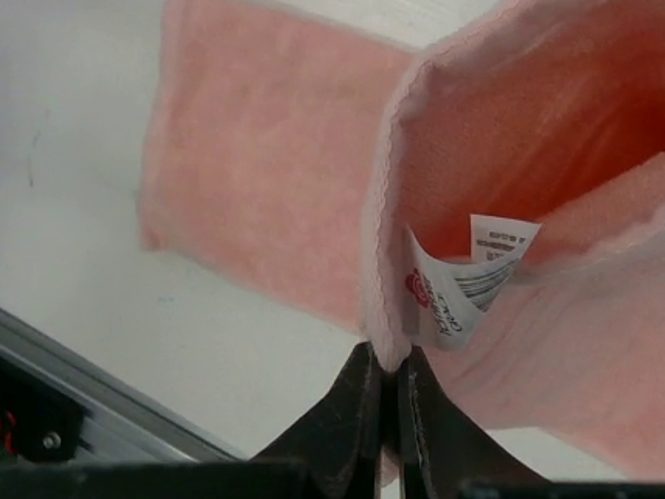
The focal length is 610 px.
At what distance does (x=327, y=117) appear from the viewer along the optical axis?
0.383 meters

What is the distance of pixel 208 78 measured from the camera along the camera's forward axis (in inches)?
16.18

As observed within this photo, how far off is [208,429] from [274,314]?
113 mm

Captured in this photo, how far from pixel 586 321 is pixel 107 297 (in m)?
0.348

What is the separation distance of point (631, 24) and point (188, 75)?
0.344m

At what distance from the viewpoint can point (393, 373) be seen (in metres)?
0.118

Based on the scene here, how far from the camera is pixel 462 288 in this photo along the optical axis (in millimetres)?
126

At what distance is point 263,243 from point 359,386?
1.017 ft

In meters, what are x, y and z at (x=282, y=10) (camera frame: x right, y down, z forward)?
(-0.030, -0.145, 0.383)

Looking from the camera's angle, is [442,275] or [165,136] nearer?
[442,275]

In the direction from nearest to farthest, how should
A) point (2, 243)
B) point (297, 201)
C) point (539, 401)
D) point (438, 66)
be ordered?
point (438, 66), point (539, 401), point (297, 201), point (2, 243)

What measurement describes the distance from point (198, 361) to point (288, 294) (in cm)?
9.6

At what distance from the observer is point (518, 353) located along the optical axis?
0.331 meters

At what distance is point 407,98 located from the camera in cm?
11.7

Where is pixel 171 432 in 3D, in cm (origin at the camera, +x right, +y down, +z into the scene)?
(-12.3, 14.1, 47.7)

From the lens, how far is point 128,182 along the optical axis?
1.484 feet

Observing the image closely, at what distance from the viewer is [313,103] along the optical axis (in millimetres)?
385

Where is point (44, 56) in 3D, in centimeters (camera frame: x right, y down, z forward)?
(-20.4, -13.7, 46.2)

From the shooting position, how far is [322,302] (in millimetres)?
405

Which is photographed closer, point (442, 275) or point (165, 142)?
point (442, 275)

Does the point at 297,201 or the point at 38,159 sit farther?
the point at 38,159

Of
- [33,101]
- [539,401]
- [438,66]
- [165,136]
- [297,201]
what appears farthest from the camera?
[33,101]

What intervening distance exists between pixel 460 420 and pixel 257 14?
35.0 centimetres
